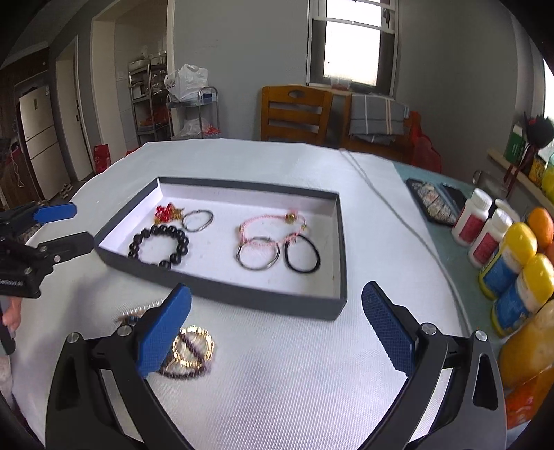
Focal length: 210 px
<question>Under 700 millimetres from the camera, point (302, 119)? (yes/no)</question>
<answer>no</answer>
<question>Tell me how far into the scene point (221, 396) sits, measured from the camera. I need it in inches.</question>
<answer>5 inches</answer>
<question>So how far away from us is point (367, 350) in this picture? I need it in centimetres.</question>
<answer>16 centimetres</answer>
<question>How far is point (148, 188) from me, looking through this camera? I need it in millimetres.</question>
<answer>297 millimetres</answer>
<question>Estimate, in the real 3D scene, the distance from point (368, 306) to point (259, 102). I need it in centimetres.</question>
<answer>132 centimetres</answer>
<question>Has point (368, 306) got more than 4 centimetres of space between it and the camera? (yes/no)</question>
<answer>yes</answer>
